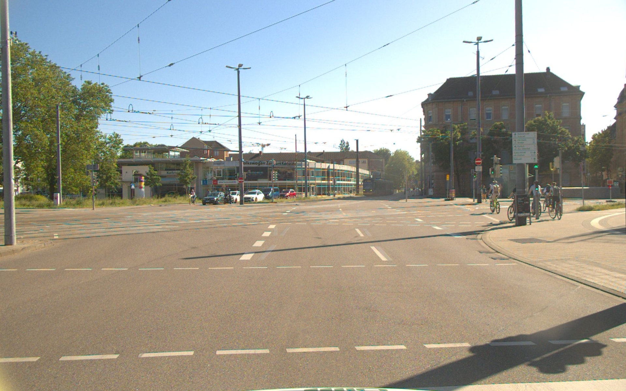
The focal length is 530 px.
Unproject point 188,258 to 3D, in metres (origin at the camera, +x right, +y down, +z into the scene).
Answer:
(-3.03, 1.48, 12.28)

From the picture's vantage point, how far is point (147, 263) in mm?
11474

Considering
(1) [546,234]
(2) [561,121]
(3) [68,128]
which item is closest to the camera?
(1) [546,234]

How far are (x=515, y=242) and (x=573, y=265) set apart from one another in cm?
482

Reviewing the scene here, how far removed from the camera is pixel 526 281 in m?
9.28

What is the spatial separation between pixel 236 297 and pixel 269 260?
14.2 feet

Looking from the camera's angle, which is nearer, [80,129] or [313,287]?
[313,287]

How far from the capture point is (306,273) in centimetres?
1009

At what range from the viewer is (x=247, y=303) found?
7.29 metres

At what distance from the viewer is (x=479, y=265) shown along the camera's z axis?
1126 centimetres

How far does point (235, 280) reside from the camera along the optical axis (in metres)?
9.20

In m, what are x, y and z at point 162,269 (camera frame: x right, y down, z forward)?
(-3.13, 1.49, 10.58)

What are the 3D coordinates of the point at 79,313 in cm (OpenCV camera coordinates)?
(-303, 147, 670)

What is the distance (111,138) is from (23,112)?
11.7m

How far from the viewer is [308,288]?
8492mm

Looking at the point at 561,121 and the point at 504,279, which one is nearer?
the point at 504,279

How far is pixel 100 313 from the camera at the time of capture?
22.0ft

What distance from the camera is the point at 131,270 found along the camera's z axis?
410 inches

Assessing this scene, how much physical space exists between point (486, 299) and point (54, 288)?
21.9ft

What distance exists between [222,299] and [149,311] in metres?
1.11

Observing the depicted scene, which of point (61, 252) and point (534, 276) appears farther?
point (61, 252)

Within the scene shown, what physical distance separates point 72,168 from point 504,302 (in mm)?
72335

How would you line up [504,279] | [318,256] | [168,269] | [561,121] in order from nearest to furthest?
[504,279] → [168,269] → [318,256] → [561,121]
